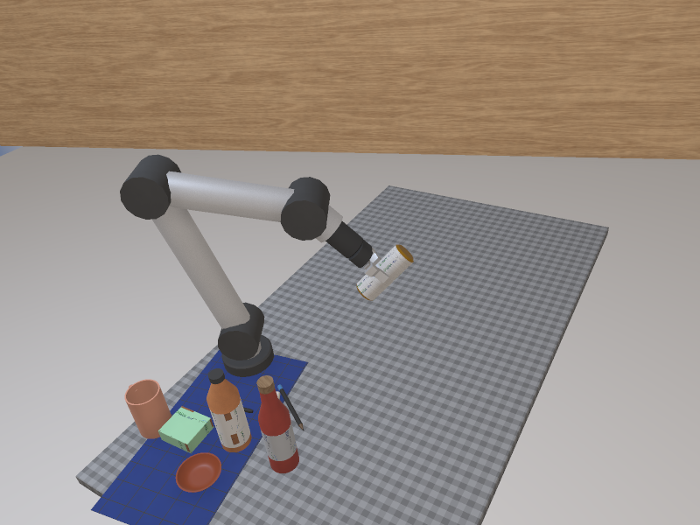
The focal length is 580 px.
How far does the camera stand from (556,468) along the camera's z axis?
6.829ft

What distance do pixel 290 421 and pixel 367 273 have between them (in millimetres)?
334

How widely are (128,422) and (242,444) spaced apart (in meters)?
1.47

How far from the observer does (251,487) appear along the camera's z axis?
1136 millimetres

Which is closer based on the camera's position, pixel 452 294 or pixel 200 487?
pixel 200 487

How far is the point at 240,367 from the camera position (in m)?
1.37

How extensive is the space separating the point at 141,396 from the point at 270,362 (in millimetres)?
304

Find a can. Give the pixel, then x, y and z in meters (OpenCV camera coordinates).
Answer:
(389,268), at (0.085, 0.012, 1.236)

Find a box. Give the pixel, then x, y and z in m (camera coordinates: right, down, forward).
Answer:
(185, 429), at (-0.349, 0.355, 1.231)

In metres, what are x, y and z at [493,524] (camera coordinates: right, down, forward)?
(0.481, 0.876, 1.931)

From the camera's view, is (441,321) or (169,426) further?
(441,321)

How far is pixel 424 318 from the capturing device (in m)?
1.50

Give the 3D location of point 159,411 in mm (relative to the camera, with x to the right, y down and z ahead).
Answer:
(-406, 318, 1233)

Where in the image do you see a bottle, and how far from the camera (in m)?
[276, 429], 1.081 m

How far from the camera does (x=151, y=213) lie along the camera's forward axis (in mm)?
1140

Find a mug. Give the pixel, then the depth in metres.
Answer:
(150, 410), 1.213 metres

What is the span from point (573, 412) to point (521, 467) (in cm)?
35.1

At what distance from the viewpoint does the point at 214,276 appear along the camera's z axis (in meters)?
1.26

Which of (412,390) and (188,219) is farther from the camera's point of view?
(412,390)

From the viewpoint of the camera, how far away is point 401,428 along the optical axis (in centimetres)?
122.1

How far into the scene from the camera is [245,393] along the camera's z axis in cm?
134.2
